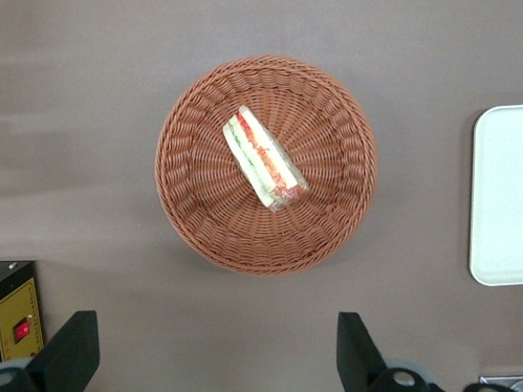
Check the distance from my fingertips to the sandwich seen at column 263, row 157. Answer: about 33.3 centimetres
